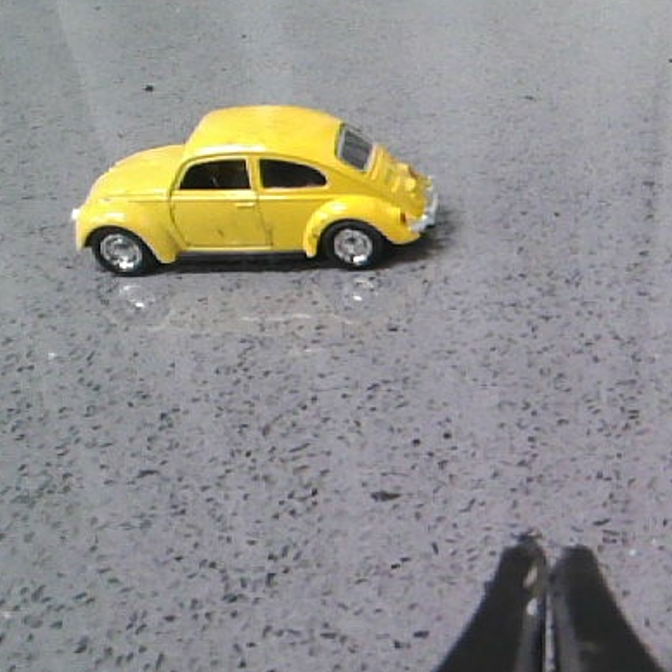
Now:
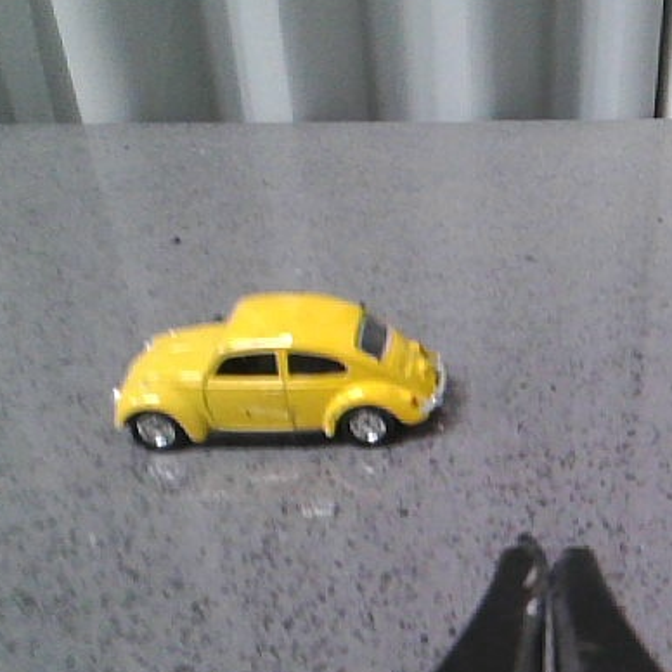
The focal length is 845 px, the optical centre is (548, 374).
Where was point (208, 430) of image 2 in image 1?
[177, 250]
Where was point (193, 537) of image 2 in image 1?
[162, 354]
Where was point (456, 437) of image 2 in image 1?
[451, 260]
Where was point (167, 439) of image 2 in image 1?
[133, 260]
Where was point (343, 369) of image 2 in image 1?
[323, 181]
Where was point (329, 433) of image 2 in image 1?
[311, 253]
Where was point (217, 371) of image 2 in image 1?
[183, 181]
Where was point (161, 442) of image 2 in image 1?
[127, 264]
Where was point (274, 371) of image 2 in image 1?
[246, 183]
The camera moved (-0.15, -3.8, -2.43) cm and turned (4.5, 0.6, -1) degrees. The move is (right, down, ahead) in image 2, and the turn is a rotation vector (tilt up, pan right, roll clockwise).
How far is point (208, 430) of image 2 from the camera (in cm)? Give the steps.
Match in image 1: (177, 250)
Lens distortion: small
Without the rotation = (177, 250) rotated by (-4.5, -0.6, 1) degrees = (171, 310)
Shift in y = 310 - 430 = -120 px
Pixels from centre = 310 - 374 = -64 px
Depth = (focal length * move down - pixels from centre * move ahead) / shift = (845 * (-3.8) - (-64) * (-2.43)) / (-120) = (-3211 - 155.52) / (-120) = -3366.52 / (-120) = 28.1 cm
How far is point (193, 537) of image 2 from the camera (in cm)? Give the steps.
Match in image 1: (162, 354)
Lens distortion: small
Without the rotation = (162, 354) rotated by (-4.5, -0.6, 1) degrees = (151, 414)
Shift in y = 414 - 537 = -123 px
Pixels from centre = 414 - 374 = 40 px
Depth = (focal length * move down - pixels from centre * move ahead) / shift = (845 * (-3.8) - 40 * (-2.43)) / (-123) = (-3211 - (-97.2)) / (-123) = -3113.8 / (-123) = 25.3 cm
